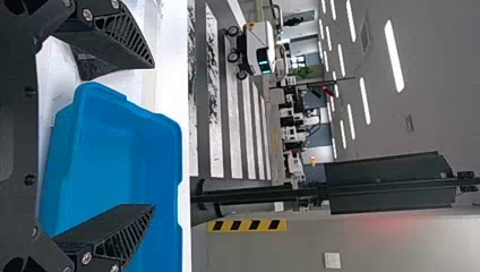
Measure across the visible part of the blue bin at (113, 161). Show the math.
Actual span ≈ 22.6 cm
Opposite edges: (45, 177), (181, 177)
Span in the image = 181 - 45 = 136 px
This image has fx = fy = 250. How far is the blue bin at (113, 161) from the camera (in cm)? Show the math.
Distance = focal length × actual span / span in the image = 250 × 22.6 / 136 = 41.5 cm
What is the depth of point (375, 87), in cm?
554.4
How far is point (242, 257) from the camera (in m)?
2.386
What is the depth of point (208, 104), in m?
2.994
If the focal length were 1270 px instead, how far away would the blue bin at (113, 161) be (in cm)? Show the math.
Distance = focal length × actual span / span in the image = 1270 × 22.6 / 136 = 211.0 cm
